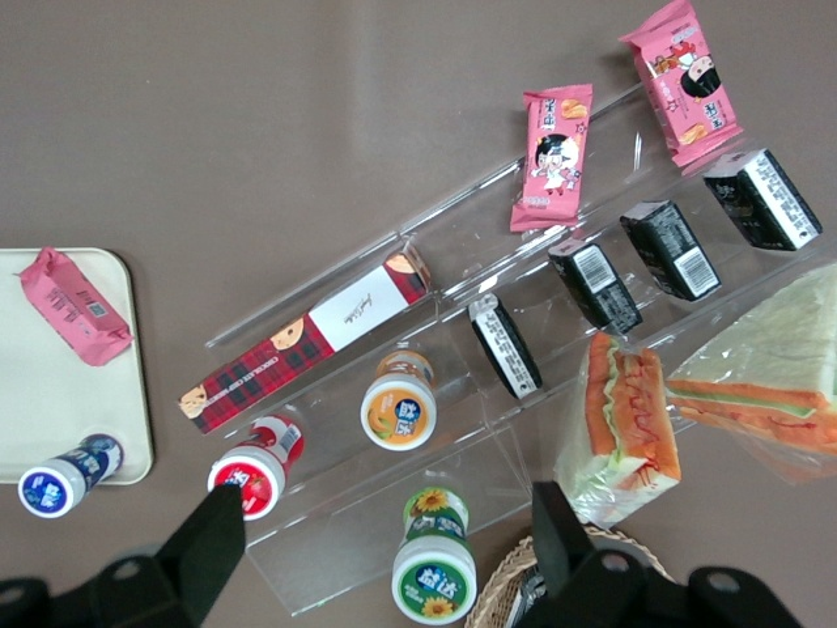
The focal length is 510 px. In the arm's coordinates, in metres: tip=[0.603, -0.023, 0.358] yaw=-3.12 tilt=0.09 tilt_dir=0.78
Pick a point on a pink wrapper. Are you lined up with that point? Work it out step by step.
Pink wrapper: pixel (675, 66)
Spot straight below the gripper: (440, 298)
Offset right in the image ≈ 0.195 m
Offset up in the image ≈ 0.198 m
Image right, in the arm's axes = (cos(yaw), sin(yaw)) = (cos(-3.12), sin(-3.12)) = (-1.000, -0.022)
Image up, in the arm's axes = (-sin(yaw), cos(yaw)) = (0.022, -1.000)
Move = offset right × image right + offset up × image up = 0.195 × (-1.000, -0.022) + 0.198 × (0.022, -1.000) = (-0.191, -0.202) m
Goal = tip + move = (0.603, -0.023) + (-0.191, -0.202) = (0.412, -0.225) m
Distance to move = √((-0.191)² + (-0.202)²) = 0.278 m
Lined up (within 0.02 m)? 0.278 ≥ 0.02, so no
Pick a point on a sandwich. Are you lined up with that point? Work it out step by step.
Sandwich: pixel (760, 380)
Spot straight below the gripper: (440, 298)
Offset right in the image ≈ 0.199 m
Offset up in the image ≈ -0.017 m
Image right, in the arm's axes = (cos(yaw), sin(yaw)) = (cos(-3.12), sin(-3.12)) = (-1.000, -0.022)
Image up, in the arm's axes = (-sin(yaw), cos(yaw)) = (0.022, -1.000)
Move = offset right × image right + offset up × image up = 0.199 × (-1.000, -0.022) + (-0.017) × (0.022, -1.000) = (-0.199, 0.013) m
Goal = tip + move = (0.603, -0.023) + (-0.199, 0.013) = (0.404, -0.010) m
Distance to move = √((-0.199)² + 0.013²) = 0.199 m
Lined up (within 0.02 m)? 0.199 ≥ 0.02, so no
